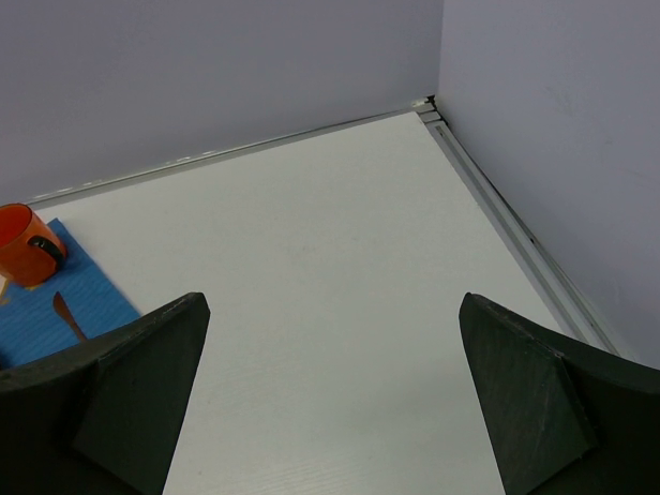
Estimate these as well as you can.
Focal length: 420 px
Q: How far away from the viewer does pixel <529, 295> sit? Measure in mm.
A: approx. 481 mm
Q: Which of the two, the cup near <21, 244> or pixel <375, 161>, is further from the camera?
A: pixel <375, 161>
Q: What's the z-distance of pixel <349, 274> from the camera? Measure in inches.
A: approx. 20.9 in
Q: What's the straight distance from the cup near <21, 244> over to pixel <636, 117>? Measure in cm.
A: approx. 69.2 cm
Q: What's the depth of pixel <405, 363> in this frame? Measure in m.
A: approx. 0.450 m
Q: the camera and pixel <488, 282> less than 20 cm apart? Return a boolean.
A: false
